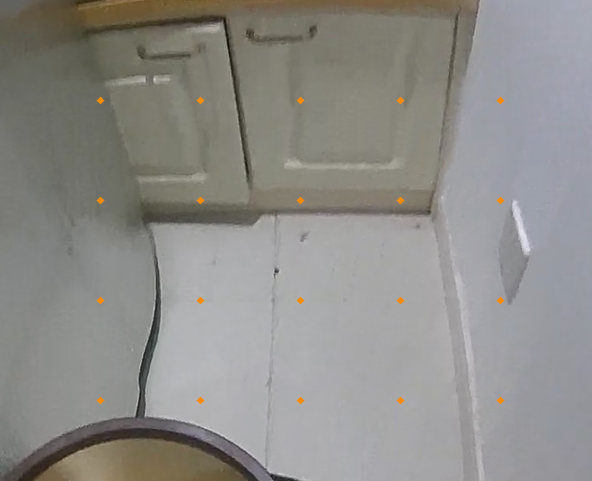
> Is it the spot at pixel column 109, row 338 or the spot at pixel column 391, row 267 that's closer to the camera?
the spot at pixel column 109, row 338
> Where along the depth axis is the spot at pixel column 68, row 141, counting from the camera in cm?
about 78.6 centimeters
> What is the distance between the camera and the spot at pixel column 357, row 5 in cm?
about 91.1 centimeters
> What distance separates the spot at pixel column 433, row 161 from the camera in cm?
about 116.4 centimeters
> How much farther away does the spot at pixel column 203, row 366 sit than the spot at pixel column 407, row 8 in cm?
about 15.1 centimeters
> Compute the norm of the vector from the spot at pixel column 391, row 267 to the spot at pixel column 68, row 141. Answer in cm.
about 64.1 centimeters
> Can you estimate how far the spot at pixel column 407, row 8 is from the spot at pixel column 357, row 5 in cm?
about 7.4 centimeters
